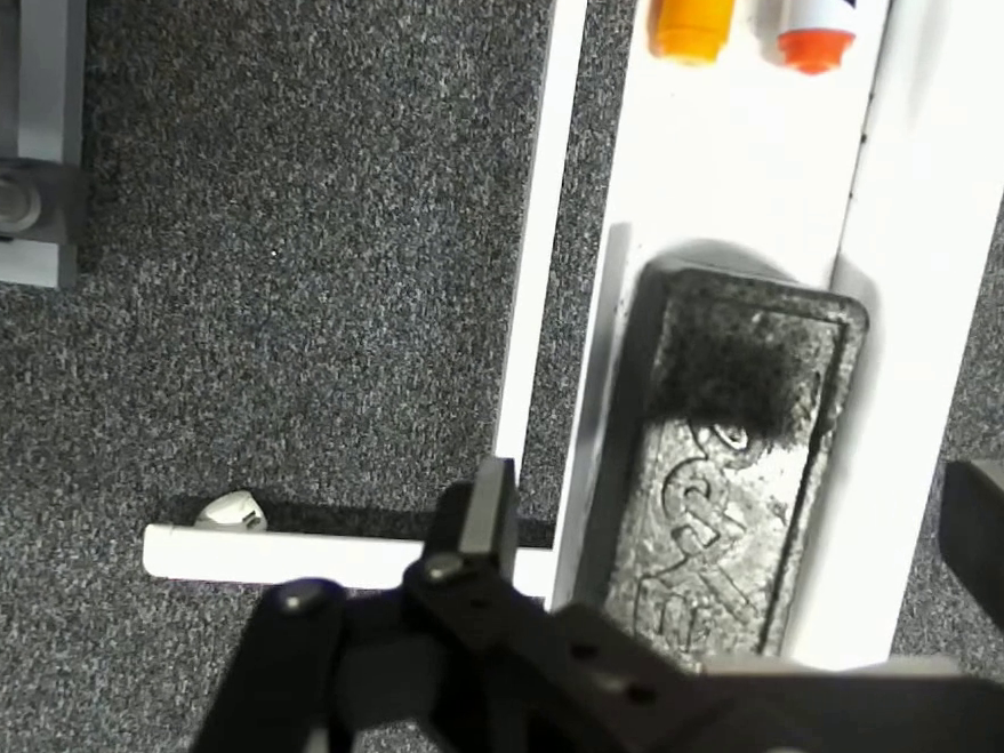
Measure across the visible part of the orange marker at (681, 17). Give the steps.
Real size: about 1.8 cm
Opposite edges: (652, 13), (730, 24)
Apparent size = sqrt((730 - 652)^2 + (24 - 13)^2) = 79 px
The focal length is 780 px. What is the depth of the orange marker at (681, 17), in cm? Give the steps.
Depth = focal length * real size / apparent size = 780 * 1.8 / 79 = 17.8 cm
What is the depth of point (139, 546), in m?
0.948
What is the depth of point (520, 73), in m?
0.919
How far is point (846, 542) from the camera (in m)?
0.209
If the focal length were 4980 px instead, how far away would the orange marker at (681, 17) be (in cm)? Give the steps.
Depth = focal length * real size / apparent size = 4980 * 1.8 / 79 = 113.5 cm
